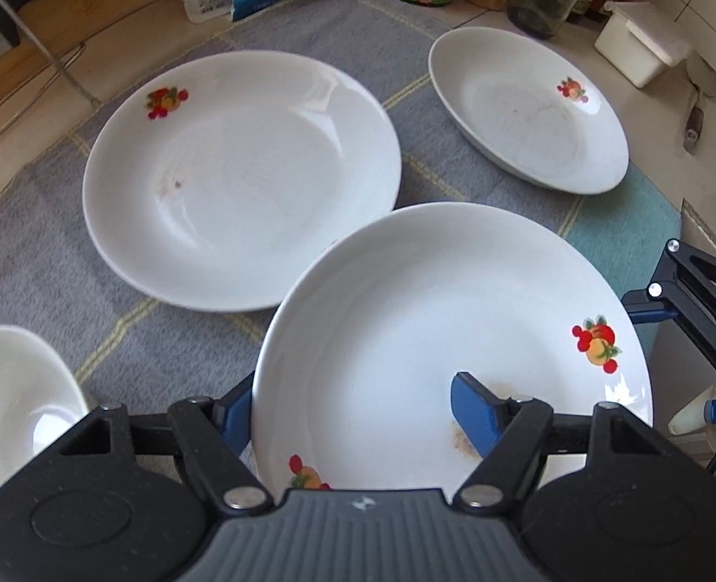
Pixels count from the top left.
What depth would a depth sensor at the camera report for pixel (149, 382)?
18.2 cm
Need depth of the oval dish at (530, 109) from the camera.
29.4 cm
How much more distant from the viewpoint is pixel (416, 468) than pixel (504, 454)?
6.9 cm
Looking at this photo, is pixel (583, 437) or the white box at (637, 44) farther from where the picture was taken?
The white box at (637, 44)
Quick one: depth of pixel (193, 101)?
23.2 cm
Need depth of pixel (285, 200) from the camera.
22.7 cm
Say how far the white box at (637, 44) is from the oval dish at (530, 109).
25.1 cm
